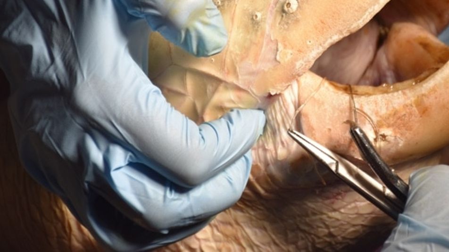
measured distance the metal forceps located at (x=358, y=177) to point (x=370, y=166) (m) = 0.008
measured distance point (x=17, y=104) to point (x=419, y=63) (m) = 0.201
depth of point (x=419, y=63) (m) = 0.578
